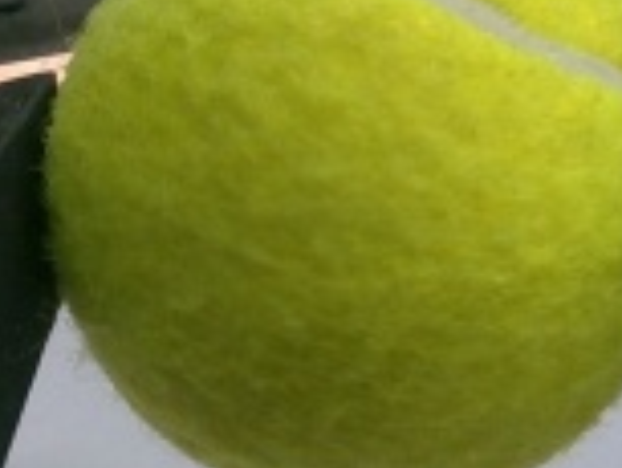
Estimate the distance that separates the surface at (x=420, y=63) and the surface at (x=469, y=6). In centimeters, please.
0.8 centimeters.
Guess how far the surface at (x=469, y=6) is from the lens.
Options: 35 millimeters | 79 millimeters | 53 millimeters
79 millimeters
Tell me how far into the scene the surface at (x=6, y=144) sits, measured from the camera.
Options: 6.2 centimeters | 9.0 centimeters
9.0 centimeters
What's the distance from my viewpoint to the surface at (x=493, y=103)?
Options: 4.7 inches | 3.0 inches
3.0 inches
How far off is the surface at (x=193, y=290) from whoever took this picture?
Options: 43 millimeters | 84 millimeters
84 millimeters
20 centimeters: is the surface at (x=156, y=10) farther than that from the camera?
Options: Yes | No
No
